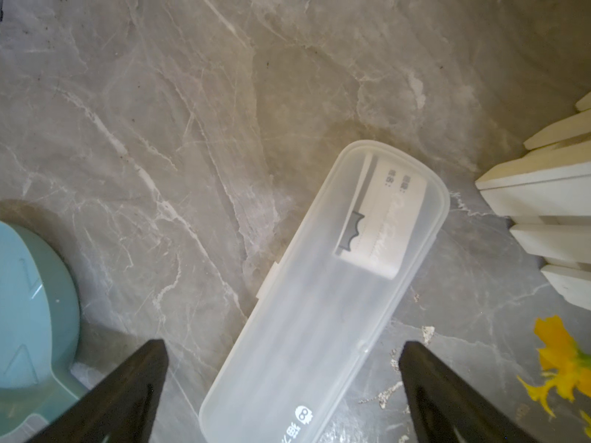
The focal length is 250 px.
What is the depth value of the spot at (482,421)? The camera is 6.1 cm from the spot at (482,421).
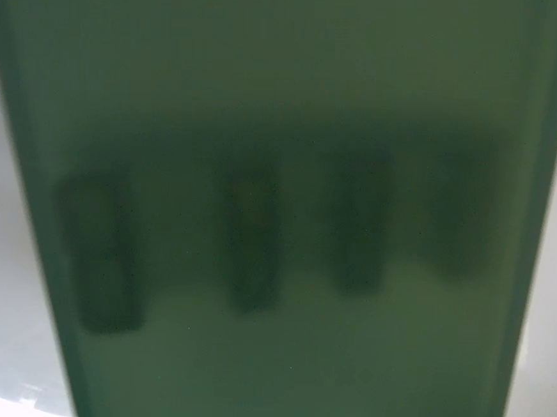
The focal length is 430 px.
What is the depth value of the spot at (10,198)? The camera is 11.9 cm from the spot at (10,198).
